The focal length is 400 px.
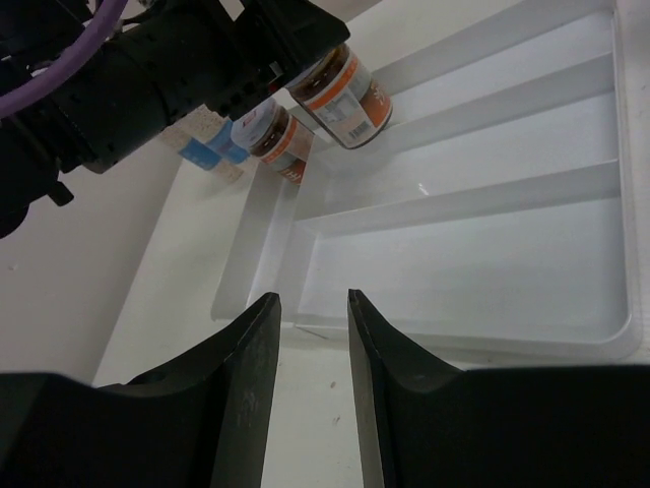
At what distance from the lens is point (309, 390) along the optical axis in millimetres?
337

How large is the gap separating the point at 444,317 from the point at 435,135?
0.162 m

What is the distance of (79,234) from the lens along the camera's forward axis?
725 mm

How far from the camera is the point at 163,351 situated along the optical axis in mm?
541

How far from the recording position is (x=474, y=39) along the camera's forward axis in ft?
1.120

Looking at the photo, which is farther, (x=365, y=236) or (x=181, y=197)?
(x=181, y=197)

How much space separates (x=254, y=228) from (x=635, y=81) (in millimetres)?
361

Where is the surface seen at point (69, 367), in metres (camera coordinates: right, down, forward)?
(-0.452, 0.211, 0.694)

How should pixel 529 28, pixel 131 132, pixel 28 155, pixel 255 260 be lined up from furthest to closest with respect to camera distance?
pixel 255 260 → pixel 529 28 → pixel 131 132 → pixel 28 155

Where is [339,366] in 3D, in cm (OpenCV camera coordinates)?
(1.1, 9.7, 32.6)

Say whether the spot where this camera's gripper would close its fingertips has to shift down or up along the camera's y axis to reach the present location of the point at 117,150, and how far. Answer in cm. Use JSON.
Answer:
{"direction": "up", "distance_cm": 7.3}

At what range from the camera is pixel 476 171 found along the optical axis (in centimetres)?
31.1

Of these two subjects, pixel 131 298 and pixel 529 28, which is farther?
pixel 131 298

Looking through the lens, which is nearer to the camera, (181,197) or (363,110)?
(363,110)

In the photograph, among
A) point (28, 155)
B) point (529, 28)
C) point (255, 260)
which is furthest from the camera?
point (255, 260)

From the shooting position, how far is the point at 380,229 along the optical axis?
352 millimetres

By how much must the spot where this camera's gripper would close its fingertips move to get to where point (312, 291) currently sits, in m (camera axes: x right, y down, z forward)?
(-0.009, 0.022, 0.231)

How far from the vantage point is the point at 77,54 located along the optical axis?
0.168 metres

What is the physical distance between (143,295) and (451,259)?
0.549 m

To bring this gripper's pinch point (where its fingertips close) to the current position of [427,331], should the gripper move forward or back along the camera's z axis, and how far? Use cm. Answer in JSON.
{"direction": "forward", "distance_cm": 13.4}

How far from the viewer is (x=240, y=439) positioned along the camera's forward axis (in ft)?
0.252

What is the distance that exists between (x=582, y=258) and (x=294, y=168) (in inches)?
11.45

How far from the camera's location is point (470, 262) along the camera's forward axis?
0.282 metres

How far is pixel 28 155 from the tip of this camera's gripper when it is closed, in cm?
16.3

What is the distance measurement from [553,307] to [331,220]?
0.195 meters

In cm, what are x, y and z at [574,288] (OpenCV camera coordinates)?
(14.5, 2.4, 23.1)

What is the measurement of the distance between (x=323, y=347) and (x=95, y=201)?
0.617 m
